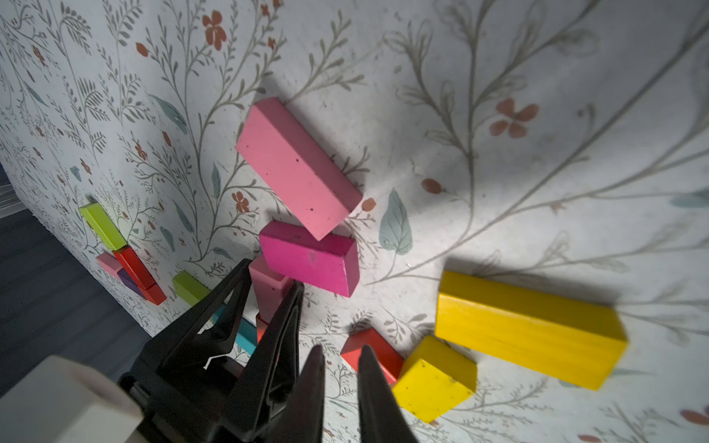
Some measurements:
Q: Is the breadth of the pink block located at (277, 146) smaller than 5 cm? (yes/no)
A: yes
Q: Depth of the small pale-pink matte block located at (271, 285) from the viewer? Reply in plain English.
A: The depth is 17.1 cm.
Q: How far away does the red block located at (134, 266) sit from the point where this was shot? Reply in plain English.
A: That's 34.4 cm.
Q: What depth would a depth sensor at the camera report for the pink block located at (277, 146)? Reply in plain English.
A: That's 11.1 cm.
